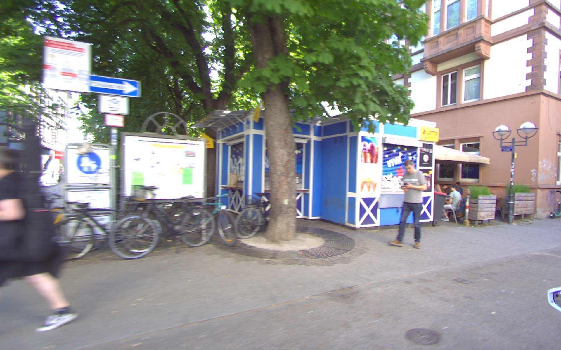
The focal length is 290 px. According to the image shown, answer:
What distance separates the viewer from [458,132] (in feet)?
47.9

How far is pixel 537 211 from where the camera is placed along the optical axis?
12142 millimetres

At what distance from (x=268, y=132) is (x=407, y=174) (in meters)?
3.11

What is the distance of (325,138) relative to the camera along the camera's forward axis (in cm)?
869

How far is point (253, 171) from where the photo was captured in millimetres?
7809

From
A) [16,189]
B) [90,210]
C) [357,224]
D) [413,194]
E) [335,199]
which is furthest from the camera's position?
[335,199]

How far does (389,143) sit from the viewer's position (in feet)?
26.4

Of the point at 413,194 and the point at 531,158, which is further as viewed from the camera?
the point at 531,158

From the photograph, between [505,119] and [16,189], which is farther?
[505,119]

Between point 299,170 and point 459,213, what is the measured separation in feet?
20.4

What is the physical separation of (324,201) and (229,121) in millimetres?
3791

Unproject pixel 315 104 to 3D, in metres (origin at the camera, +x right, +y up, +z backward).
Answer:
(0.70, 1.48, -6.11)

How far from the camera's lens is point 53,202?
2517 millimetres

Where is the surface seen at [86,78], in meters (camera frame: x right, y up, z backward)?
(-3.36, 1.63, -4.92)

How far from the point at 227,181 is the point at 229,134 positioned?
1554mm

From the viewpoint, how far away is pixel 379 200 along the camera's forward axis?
806 cm

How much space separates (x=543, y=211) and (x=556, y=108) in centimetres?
454

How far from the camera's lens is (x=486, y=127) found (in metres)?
13.5

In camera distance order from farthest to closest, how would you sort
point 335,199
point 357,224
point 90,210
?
point 335,199
point 357,224
point 90,210

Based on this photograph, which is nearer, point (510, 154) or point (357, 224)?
point (357, 224)

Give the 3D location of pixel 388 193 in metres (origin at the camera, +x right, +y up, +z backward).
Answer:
(2.92, -0.44, -7.97)

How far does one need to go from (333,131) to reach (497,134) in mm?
9606

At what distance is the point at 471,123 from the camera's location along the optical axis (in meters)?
14.1
